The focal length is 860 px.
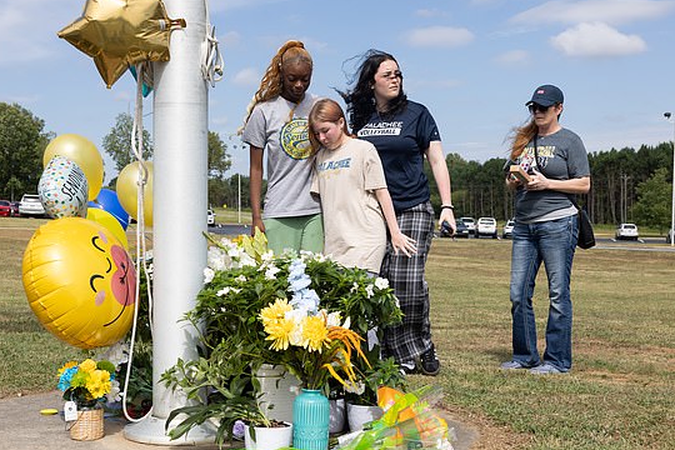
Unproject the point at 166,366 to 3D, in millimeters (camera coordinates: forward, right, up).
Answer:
(4256, -840, -698)

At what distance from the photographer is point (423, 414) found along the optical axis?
391 cm

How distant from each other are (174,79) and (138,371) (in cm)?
161

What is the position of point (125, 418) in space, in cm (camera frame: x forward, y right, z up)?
(470, -115, -105)

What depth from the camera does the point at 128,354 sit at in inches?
185

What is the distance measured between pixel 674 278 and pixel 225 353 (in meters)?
21.1

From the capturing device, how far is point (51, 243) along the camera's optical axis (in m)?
4.24

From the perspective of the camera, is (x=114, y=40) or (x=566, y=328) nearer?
(x=114, y=40)

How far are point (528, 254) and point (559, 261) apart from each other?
10.5 inches

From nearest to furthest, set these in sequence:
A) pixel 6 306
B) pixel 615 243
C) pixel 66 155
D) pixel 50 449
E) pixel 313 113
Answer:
1. pixel 50 449
2. pixel 313 113
3. pixel 66 155
4. pixel 6 306
5. pixel 615 243

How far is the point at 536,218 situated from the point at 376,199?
1.81m

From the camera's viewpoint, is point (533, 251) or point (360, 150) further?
point (533, 251)

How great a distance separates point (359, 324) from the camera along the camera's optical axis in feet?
13.9

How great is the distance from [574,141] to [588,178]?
30cm

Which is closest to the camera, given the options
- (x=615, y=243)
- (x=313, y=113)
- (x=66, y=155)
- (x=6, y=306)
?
(x=313, y=113)

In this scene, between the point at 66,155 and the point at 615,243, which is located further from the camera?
the point at 615,243

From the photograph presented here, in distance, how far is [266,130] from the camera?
203 inches

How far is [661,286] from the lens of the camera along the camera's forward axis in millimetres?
19291

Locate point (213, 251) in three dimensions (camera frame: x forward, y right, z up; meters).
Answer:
(4.54, -0.65, -0.14)

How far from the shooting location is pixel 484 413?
16.4 ft

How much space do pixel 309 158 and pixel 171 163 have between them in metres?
1.09

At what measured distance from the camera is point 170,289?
13.9ft

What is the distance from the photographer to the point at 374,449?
3.71 m
